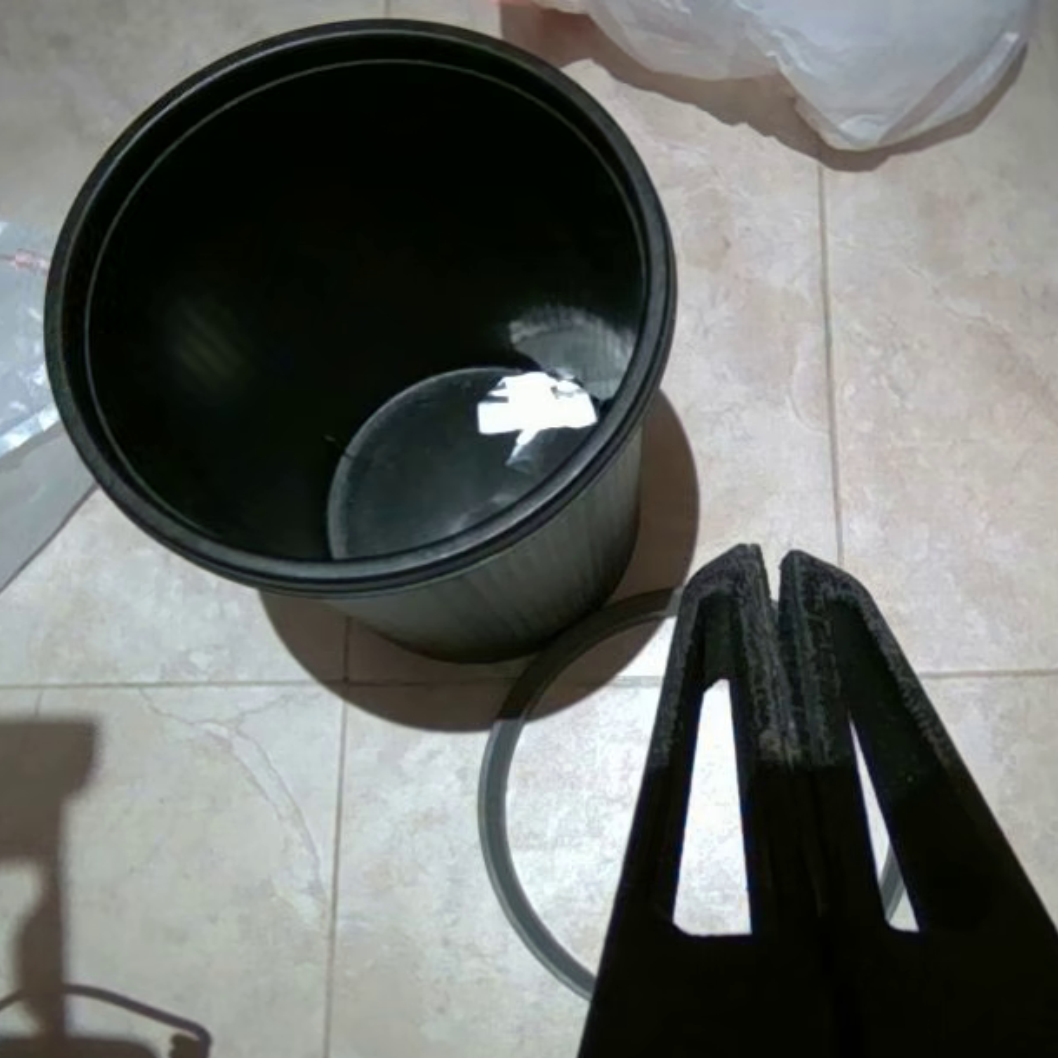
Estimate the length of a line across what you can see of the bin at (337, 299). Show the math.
Real size ≈ 26.1 cm
Edges: (75, 198), (646, 418)
Size in the image = sqrt((646 - 75)^2 + (418 - 198)^2) = 612 px
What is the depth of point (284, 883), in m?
0.65
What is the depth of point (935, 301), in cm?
72.8
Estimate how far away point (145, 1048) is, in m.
0.63
